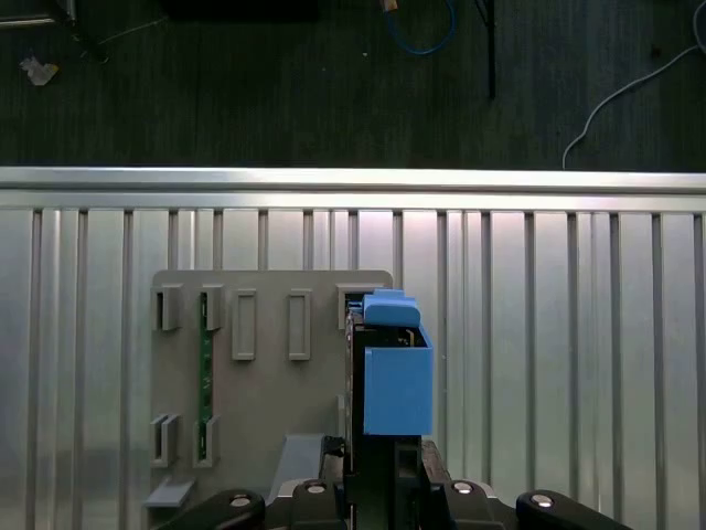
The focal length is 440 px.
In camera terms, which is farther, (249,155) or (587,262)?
(249,155)

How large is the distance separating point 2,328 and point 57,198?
12.2 centimetres

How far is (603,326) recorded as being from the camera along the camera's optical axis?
1.292ft

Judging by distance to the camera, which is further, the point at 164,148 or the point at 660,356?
the point at 164,148

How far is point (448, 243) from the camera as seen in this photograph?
0.39m

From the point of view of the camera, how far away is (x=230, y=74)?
48.30 inches

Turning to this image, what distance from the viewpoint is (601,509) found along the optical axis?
0.39 metres

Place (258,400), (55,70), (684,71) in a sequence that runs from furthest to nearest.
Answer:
(684,71)
(55,70)
(258,400)

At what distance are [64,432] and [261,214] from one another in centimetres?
25.5

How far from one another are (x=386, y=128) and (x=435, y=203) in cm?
91.2

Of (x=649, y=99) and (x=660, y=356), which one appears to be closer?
(x=660, y=356)

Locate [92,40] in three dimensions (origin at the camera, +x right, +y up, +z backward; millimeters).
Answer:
(-701, 617, -1157)

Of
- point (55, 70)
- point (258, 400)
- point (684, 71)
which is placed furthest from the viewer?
point (684, 71)

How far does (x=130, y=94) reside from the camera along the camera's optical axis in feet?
3.98

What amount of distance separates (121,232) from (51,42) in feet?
3.98

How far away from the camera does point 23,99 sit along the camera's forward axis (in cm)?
120.4

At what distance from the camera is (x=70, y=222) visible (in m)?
0.38

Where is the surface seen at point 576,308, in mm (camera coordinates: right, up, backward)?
(203, -34, -394)

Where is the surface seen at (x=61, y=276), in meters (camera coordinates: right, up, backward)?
(-0.255, -0.005, -0.377)

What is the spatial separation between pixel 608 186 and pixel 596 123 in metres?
1.05

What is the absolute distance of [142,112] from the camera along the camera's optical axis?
1214 mm

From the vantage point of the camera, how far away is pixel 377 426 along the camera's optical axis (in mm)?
122

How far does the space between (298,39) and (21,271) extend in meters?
1.09
